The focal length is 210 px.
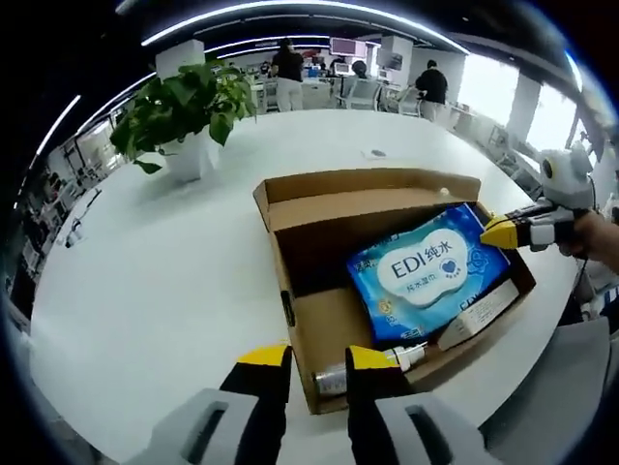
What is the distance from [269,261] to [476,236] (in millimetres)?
264

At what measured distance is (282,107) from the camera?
2127mm

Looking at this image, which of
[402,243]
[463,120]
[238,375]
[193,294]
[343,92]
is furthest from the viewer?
[463,120]

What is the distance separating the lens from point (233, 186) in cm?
38.8

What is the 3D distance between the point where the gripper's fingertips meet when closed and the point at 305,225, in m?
0.098

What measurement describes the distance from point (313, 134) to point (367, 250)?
52.2cm

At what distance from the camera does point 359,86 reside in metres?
1.832

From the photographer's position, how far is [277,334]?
21.0 centimetres

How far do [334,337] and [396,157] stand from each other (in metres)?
0.487

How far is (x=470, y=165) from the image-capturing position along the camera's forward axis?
53.5 cm

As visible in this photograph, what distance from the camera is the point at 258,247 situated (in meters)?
0.287

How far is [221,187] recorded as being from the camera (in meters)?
0.388

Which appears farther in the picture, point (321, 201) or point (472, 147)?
point (472, 147)

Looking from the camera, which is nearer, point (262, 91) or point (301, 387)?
point (301, 387)

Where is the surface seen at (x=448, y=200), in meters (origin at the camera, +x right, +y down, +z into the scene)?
(0.179, -0.072, 0.237)

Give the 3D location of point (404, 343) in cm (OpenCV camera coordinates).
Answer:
(8.4, 9.0, 17.4)

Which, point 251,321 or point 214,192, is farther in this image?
point 214,192

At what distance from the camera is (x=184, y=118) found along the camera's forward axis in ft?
0.867

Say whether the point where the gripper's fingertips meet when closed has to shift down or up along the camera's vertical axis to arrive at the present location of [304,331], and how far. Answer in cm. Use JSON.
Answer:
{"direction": "down", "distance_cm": 3.6}

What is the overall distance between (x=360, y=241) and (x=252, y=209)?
0.684ft

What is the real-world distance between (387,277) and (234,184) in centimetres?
35.8

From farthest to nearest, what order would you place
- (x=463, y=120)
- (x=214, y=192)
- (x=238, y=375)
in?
(x=463, y=120)
(x=214, y=192)
(x=238, y=375)

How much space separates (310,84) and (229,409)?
3.076 metres

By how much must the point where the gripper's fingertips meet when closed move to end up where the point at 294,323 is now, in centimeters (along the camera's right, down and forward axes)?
(-1.6, 0.1, 1.8)

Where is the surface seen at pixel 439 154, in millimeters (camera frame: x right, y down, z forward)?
(407, -329, 547)

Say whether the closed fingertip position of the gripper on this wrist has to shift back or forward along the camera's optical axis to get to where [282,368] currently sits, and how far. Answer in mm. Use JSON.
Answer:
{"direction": "back", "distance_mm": 44}

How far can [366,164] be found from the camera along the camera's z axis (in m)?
0.448
